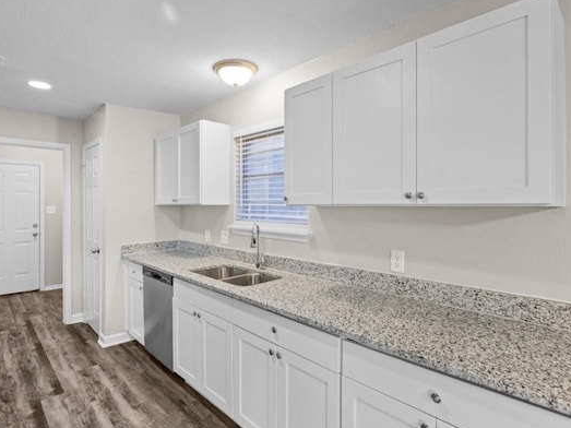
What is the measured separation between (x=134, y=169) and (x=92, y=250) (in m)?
0.99

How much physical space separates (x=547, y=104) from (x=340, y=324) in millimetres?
1104

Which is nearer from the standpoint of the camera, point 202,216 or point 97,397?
point 97,397

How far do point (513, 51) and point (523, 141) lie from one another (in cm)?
33

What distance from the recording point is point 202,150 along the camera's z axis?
118 inches

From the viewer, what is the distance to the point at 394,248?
203cm

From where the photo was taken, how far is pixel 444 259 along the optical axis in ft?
5.98

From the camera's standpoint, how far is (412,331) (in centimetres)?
143

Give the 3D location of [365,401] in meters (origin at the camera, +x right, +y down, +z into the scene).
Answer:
(0.31, 0.74, 1.41)

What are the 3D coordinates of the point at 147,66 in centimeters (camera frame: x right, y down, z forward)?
(-99, -107, 245)

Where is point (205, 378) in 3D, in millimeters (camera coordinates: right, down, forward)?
(-530, 1085, 2301)

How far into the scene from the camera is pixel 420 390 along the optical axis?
1248 mm

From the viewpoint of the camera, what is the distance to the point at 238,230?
3106mm

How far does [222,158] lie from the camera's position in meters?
3.13

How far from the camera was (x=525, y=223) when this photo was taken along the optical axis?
157 centimetres

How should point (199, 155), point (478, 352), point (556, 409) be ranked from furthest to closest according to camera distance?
point (199, 155), point (478, 352), point (556, 409)

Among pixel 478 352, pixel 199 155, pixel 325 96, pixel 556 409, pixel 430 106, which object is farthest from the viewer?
pixel 199 155

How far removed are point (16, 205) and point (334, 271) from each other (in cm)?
521

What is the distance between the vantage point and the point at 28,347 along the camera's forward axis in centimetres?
327

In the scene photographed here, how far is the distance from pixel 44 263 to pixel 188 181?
3.79m

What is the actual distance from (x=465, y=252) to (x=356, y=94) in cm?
95

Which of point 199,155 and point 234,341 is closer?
point 234,341

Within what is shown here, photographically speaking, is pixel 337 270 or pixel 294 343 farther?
pixel 337 270
